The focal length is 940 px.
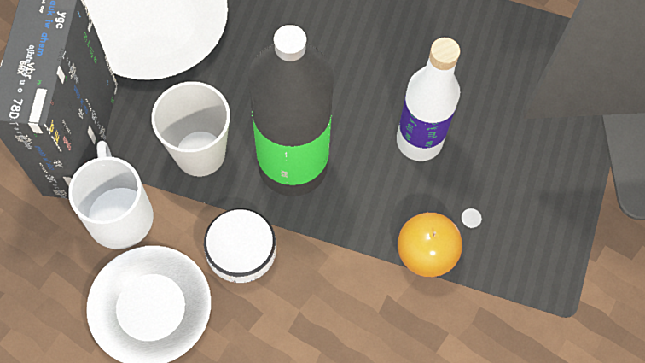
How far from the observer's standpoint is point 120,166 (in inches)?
43.01

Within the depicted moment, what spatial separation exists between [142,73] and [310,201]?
0.27m

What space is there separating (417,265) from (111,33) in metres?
0.51

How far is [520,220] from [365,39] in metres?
0.32

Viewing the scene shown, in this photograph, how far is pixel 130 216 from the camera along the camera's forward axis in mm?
1065

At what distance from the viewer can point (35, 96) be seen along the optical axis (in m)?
0.96

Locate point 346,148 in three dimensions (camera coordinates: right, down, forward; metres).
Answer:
(0.031, -0.042, 1.190)

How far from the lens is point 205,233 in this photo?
3.650ft

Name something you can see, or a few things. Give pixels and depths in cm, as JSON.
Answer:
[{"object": "cup", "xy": [193, 126], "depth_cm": 117.8}, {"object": "bottle", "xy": [291, 113], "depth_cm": 94.6}, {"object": "plate", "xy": [155, 14], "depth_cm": 125.0}, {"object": "can", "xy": [240, 245], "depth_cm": 110.4}]

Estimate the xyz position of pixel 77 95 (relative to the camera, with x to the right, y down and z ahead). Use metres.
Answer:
(-0.273, -0.096, 1.046)

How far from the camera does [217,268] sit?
1096 millimetres

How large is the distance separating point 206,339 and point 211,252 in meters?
0.10

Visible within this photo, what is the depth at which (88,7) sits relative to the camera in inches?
48.71

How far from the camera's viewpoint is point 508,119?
1.21 m

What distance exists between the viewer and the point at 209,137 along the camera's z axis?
3.895ft
